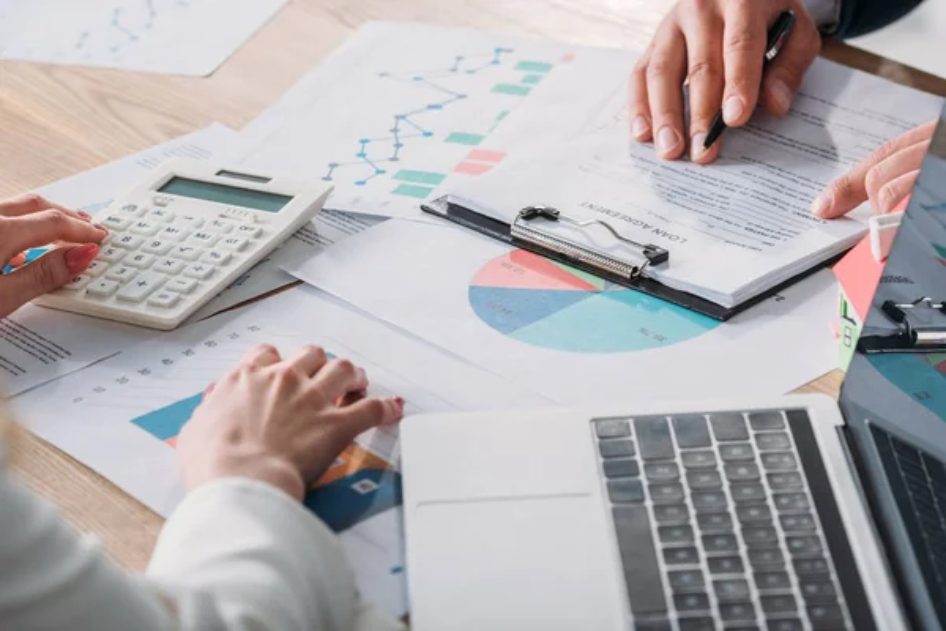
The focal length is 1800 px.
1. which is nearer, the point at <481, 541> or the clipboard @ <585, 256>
The point at <481, 541>
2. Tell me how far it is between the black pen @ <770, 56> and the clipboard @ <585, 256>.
About 23.2 cm
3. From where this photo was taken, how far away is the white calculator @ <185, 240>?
About 104.1 cm
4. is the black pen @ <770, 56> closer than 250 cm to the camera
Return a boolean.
True
